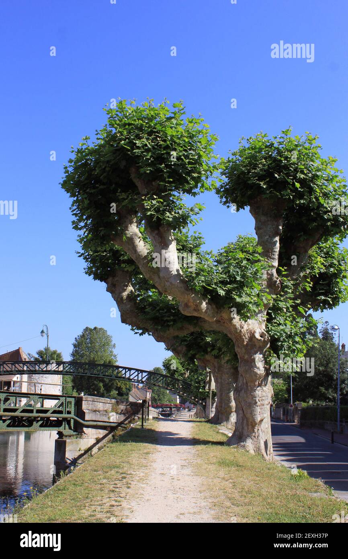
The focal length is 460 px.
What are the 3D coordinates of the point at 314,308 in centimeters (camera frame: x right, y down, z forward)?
(567, 116, 1878)

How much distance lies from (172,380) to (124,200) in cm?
2970

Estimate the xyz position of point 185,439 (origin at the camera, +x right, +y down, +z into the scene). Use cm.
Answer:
(43, 617, 1788)

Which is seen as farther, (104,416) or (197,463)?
(104,416)

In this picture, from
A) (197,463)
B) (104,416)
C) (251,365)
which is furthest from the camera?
(104,416)

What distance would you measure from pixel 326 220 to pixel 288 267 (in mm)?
2253

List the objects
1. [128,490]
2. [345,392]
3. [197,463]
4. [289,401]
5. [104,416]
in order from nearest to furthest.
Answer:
1. [128,490]
2. [197,463]
3. [104,416]
4. [345,392]
5. [289,401]

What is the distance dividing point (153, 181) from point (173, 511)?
28.8 ft

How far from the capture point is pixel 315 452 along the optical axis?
24531 millimetres

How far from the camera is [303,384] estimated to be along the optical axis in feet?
192

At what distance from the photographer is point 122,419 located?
88.1ft

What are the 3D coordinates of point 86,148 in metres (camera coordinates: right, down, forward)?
(-2.63, -3.91, 13.88)

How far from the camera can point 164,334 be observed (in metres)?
17.1

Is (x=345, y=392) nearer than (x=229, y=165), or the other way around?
(x=229, y=165)

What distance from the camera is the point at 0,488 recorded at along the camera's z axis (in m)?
20.7

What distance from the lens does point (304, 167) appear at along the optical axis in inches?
594

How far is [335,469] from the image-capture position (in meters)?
18.5

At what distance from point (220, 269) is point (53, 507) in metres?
8.13

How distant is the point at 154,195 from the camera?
12977 mm

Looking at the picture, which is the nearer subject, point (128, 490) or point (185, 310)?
point (128, 490)

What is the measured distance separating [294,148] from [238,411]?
29.4ft

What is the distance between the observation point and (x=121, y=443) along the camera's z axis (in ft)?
50.5
